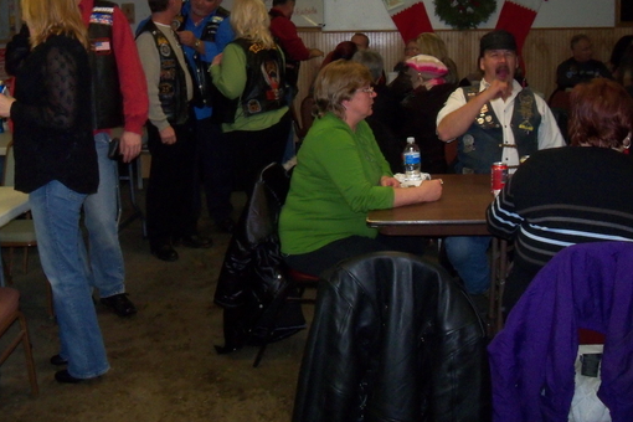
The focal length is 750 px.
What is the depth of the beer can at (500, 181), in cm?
313.3
